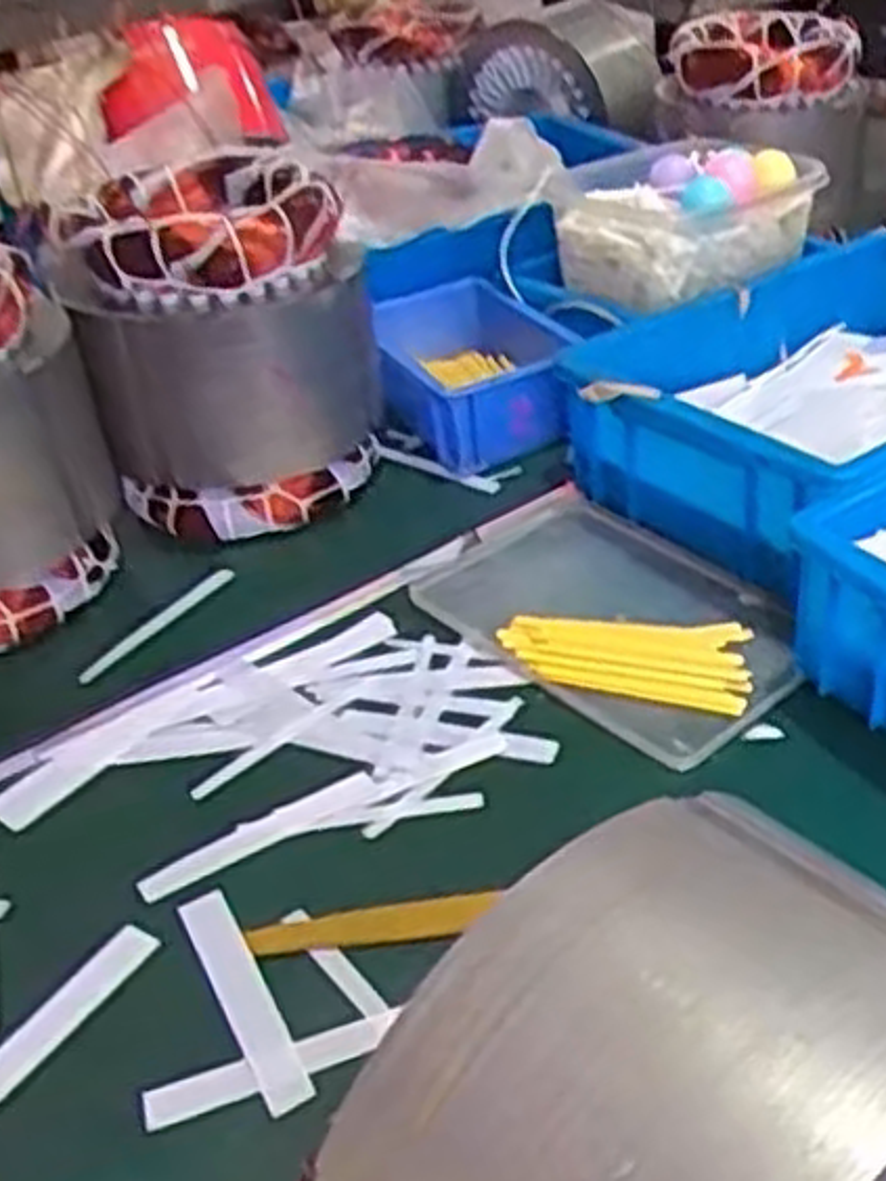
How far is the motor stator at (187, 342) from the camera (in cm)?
72.2
